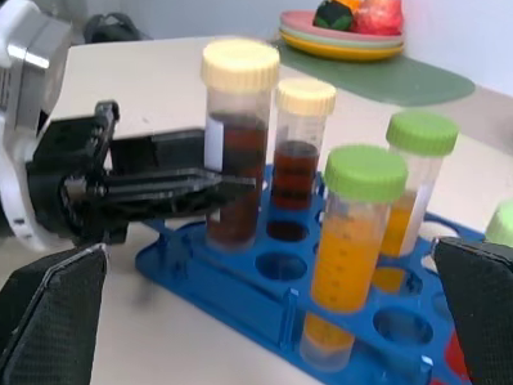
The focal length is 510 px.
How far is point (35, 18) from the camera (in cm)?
20.5
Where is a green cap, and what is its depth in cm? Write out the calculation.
Pixel: (361, 173)
Opposite edges: (327, 165), (405, 181)
Apparent size = sqrt((405 - 327)**2 + (181 - 165)**2) = 80 px
Actual size ~ 3.4 cm
Depth = focal length * actual size / apparent size = 510 * 3.4 / 80 = 21.7 cm
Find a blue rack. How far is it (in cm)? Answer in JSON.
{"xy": [253, 289], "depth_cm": 27.6}
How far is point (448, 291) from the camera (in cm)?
9.9
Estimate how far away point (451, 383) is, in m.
0.219
